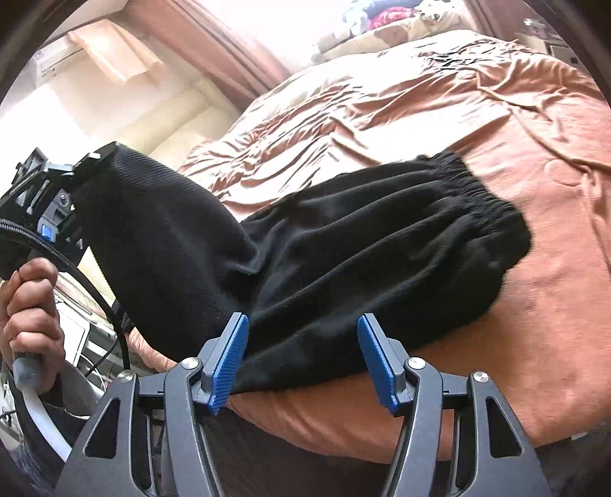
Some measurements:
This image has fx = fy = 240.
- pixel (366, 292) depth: 147 millimetres
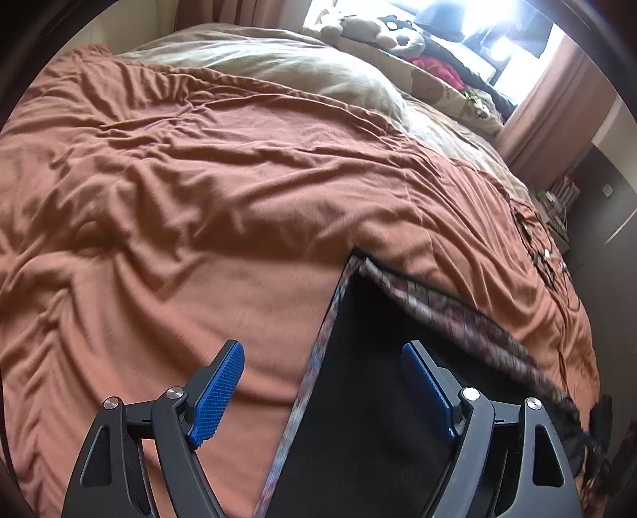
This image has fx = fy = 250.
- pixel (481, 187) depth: 480 millimetres
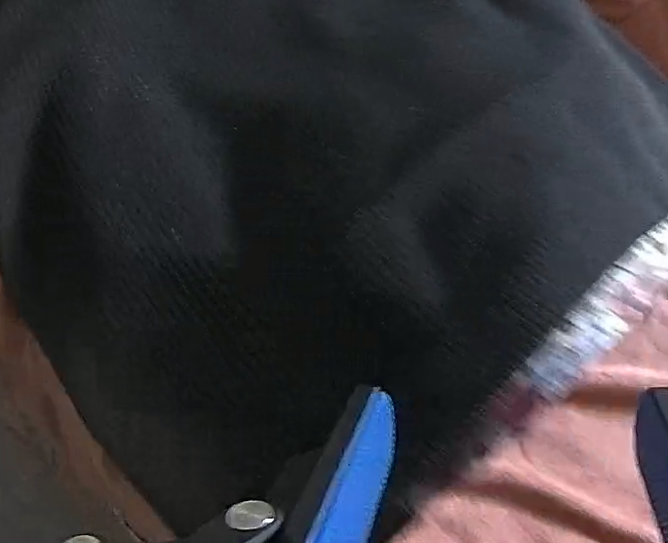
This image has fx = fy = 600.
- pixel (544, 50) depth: 222 millimetres
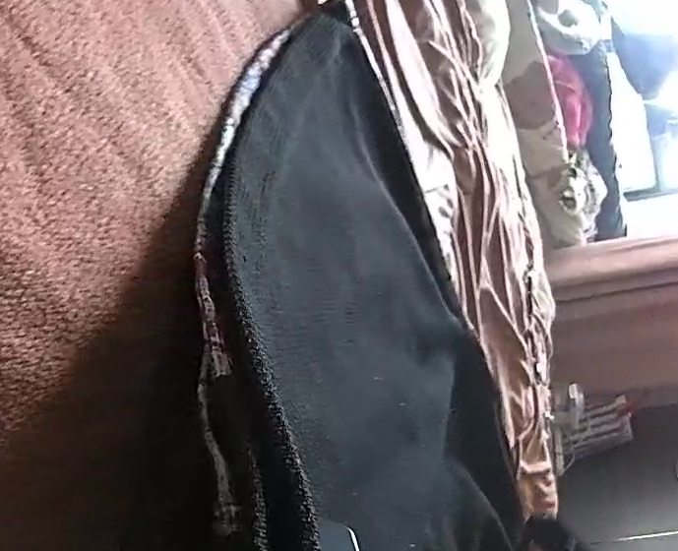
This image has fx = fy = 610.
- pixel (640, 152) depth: 2470 millimetres
